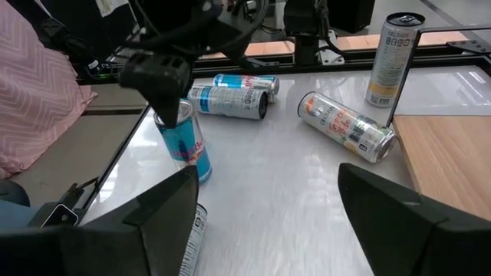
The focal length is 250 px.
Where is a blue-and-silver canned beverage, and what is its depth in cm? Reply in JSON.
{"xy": [182, 137], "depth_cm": 32.5}
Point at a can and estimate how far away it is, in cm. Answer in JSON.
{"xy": [369, 139], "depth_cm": 35.8}
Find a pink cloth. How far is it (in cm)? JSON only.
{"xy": [44, 100], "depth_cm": 186.5}
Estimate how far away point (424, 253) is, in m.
0.062
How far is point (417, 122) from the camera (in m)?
0.373
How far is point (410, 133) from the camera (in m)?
0.360
